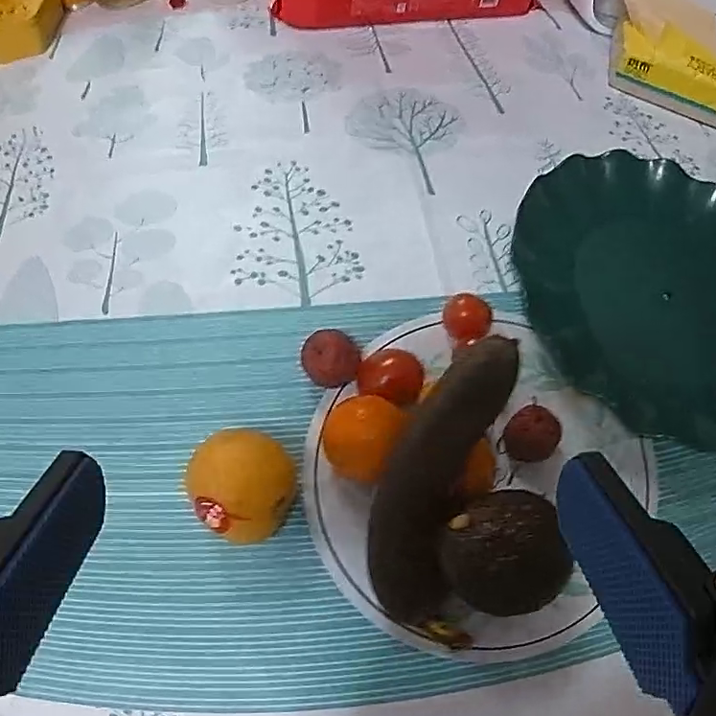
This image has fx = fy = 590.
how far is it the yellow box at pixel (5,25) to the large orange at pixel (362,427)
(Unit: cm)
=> 53.6 cm
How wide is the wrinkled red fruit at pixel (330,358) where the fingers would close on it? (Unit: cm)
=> 3.2 cm
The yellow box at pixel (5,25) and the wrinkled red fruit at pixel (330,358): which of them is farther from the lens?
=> the yellow box
